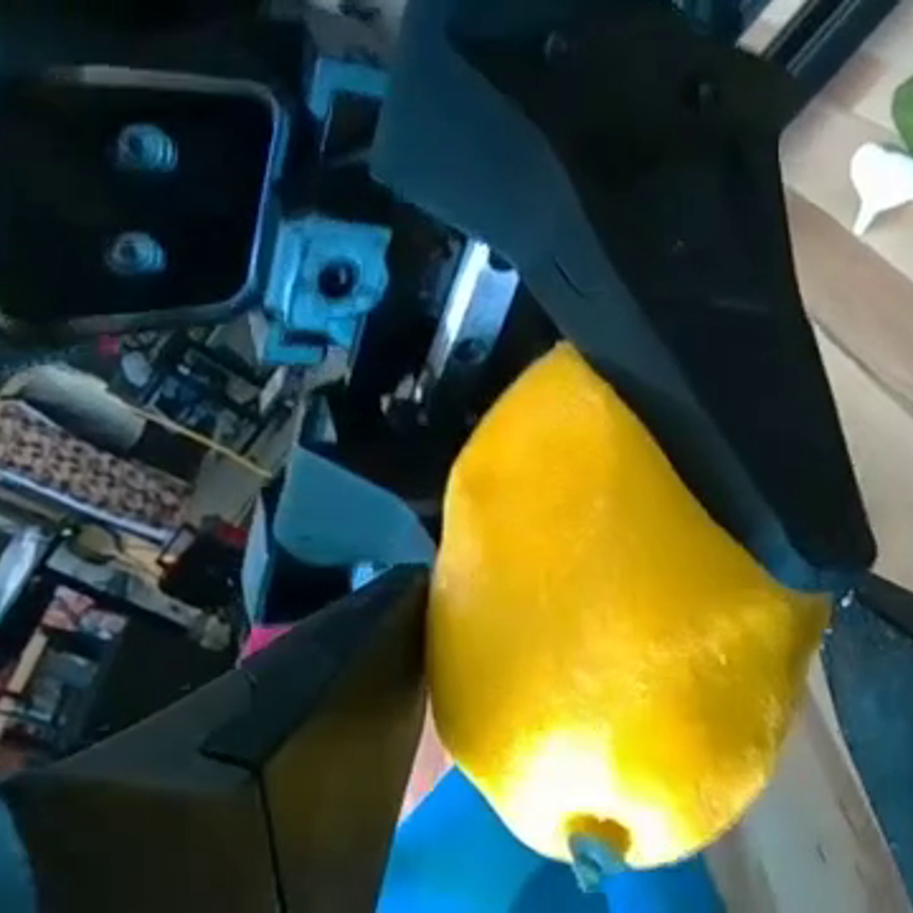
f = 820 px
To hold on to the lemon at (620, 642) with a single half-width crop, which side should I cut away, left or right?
left
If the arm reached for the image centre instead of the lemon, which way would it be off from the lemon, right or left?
left
